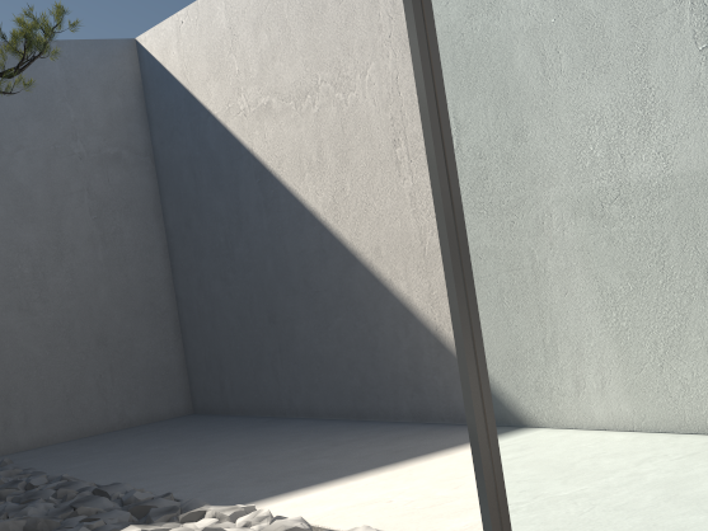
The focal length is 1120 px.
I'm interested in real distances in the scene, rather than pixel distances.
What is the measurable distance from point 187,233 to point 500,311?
608 centimetres

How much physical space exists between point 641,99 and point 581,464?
69 centimetres

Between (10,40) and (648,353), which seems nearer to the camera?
(648,353)

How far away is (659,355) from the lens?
6.97 ft

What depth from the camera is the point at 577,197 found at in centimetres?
204

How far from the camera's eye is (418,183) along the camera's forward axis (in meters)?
5.82

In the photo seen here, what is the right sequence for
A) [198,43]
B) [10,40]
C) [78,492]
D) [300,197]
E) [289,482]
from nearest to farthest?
[10,40], [289,482], [78,492], [300,197], [198,43]

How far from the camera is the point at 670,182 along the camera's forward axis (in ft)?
7.17

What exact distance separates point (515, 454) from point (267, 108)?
5.16 meters

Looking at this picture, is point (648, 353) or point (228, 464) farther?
point (228, 464)

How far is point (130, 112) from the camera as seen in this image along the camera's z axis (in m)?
7.99

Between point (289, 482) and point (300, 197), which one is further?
point (300, 197)

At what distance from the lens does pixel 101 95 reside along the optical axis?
7.87 metres

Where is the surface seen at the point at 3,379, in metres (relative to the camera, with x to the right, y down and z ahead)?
(-2.32, 0.75, 7.25)

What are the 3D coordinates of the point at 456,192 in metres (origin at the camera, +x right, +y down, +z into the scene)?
(0.17, -0.12, 1.85)

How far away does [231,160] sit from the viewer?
7227 millimetres

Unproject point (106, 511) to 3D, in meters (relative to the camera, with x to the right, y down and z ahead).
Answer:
(-1.05, 1.05, 4.68)

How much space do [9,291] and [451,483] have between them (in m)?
4.07

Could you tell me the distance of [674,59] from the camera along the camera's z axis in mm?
2226

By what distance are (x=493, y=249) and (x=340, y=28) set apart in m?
4.47

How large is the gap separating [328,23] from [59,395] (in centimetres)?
314

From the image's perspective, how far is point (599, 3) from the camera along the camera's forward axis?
2.11m

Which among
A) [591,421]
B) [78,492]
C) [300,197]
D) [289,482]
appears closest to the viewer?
[591,421]
